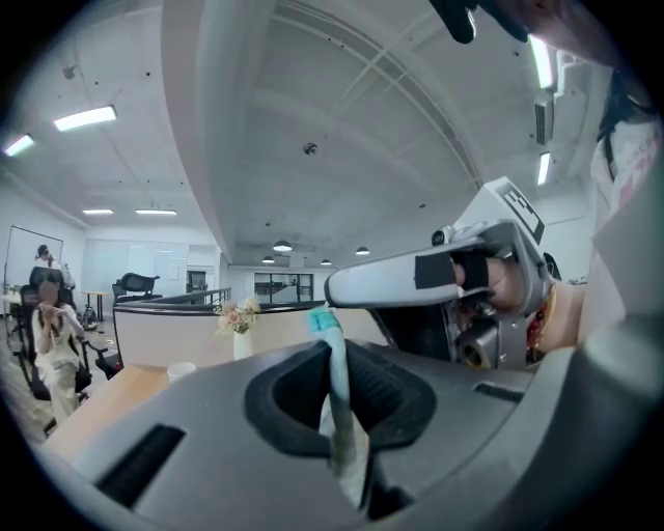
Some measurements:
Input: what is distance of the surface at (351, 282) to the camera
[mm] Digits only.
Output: 87
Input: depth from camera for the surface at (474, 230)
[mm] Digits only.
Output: 94
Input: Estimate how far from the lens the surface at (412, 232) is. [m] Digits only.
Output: 4.945
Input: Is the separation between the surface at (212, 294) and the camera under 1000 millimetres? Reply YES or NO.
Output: NO
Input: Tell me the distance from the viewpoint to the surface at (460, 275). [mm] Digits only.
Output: 81
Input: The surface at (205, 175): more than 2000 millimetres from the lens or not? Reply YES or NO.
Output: NO
